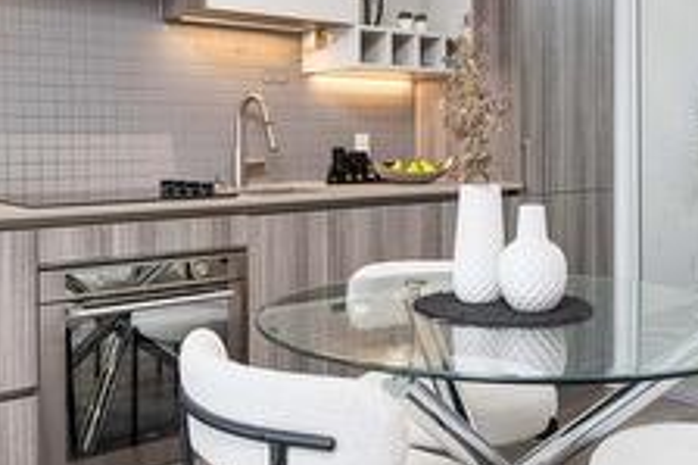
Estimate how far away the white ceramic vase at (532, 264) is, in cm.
185.5
